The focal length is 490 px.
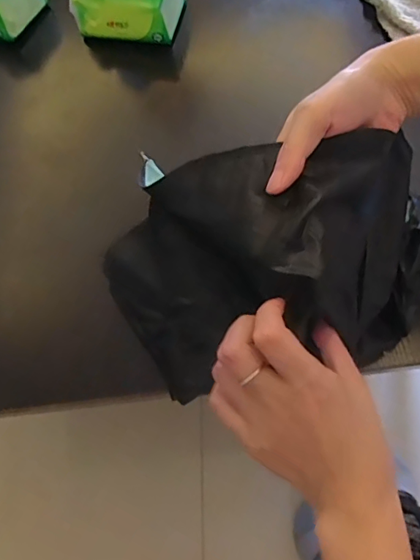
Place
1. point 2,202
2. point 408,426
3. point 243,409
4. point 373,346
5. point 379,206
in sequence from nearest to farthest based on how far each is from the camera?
point 243,409, point 379,206, point 373,346, point 2,202, point 408,426

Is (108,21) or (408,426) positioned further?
(408,426)

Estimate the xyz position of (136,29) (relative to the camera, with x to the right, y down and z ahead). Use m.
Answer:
(-0.101, -0.344, 0.641)

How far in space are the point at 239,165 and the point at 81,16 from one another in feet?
1.618

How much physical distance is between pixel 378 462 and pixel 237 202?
0.168 metres

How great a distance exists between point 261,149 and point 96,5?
47.7cm

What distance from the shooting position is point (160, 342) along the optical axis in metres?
0.453

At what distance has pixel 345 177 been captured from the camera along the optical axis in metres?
0.297

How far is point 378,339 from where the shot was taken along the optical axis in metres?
0.444

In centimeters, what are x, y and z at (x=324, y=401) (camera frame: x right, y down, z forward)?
(6.3, 6.5, 27.2)

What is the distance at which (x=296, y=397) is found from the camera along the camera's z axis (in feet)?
0.905

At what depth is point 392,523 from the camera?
27.5 cm

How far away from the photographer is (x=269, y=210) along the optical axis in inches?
11.45

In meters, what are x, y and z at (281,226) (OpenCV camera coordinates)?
(0.043, -0.033, 0.288)

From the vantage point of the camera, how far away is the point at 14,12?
2.234 ft

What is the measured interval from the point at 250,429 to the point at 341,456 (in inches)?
2.12

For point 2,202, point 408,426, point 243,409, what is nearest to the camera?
point 243,409

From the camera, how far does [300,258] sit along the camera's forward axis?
0.282 m

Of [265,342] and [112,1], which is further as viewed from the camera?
[112,1]

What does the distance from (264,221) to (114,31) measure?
50.7 cm

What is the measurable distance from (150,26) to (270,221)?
1.571 feet

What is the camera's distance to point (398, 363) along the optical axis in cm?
47.3
